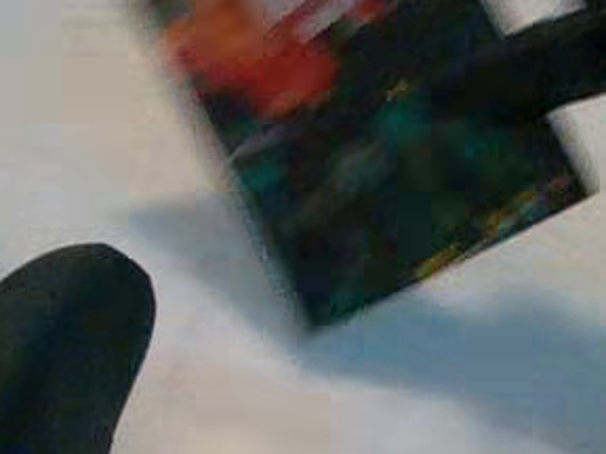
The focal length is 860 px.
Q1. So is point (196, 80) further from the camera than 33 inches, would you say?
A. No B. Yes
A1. A. No

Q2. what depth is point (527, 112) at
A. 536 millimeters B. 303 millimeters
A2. B. 303 millimeters

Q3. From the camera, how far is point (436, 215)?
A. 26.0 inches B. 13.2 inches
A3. B. 13.2 inches

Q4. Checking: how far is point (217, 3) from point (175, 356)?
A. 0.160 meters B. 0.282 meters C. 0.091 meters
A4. A. 0.160 meters

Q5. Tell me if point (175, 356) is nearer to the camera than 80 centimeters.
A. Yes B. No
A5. A. Yes

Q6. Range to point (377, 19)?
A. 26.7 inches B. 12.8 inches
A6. B. 12.8 inches

